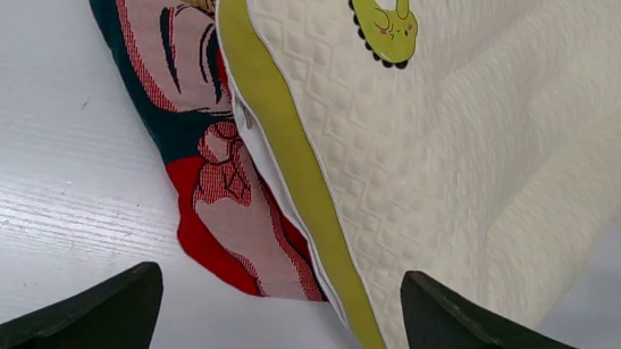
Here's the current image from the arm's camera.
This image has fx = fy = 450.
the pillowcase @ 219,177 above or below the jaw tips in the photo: above
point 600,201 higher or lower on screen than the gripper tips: higher
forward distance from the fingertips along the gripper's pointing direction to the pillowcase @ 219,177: 16.5 centimeters
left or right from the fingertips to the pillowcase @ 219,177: left
